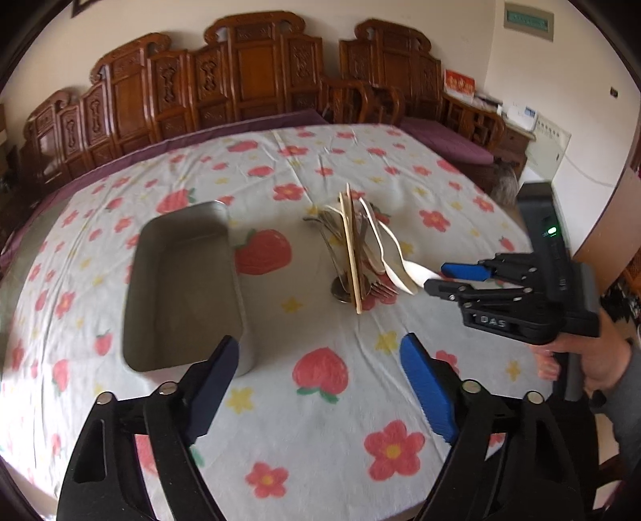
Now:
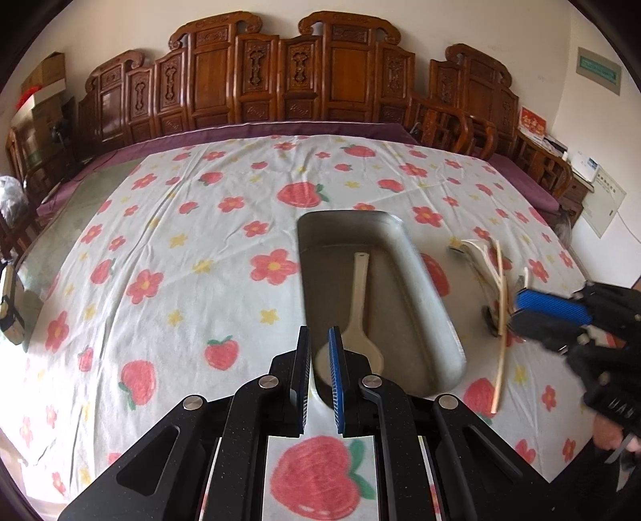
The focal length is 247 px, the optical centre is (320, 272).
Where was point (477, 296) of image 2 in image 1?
[325, 261]
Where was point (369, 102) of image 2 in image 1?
[279, 94]
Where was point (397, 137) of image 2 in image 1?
[305, 122]
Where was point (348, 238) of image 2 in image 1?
[194, 231]
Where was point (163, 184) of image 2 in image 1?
[82, 218]
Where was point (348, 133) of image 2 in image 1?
[254, 130]
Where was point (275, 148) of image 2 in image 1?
[168, 163]
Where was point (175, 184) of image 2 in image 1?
[89, 216]
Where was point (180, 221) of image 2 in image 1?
[89, 247]
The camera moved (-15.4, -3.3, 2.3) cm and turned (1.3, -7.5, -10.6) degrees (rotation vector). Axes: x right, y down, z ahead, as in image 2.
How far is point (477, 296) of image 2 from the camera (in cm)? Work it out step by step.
Same point in image 1: (325, 261)
Lens distortion: too large to triangulate
Depth ≈ 27.1 cm
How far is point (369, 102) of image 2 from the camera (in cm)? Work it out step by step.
Same point in image 1: (279, 94)
Lens distortion: too large to triangulate
Depth ≈ 101.6 cm
